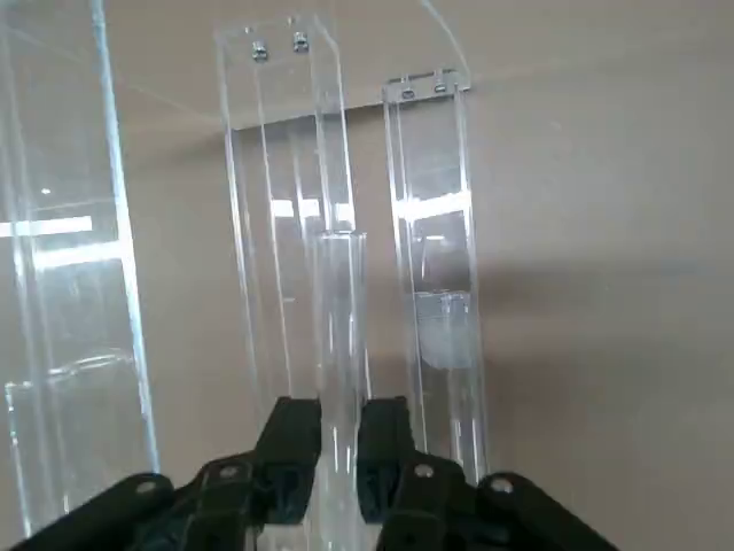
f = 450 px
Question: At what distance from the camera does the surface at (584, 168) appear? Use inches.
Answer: 10in or so.

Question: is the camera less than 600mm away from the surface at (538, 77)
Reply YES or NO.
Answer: YES

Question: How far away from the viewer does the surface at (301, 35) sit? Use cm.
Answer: The depth is 29cm.

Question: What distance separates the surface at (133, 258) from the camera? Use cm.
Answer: Estimated at 34cm.

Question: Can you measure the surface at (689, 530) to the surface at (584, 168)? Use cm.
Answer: Around 22cm.

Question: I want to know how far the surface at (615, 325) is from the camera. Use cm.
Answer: The depth is 26cm.

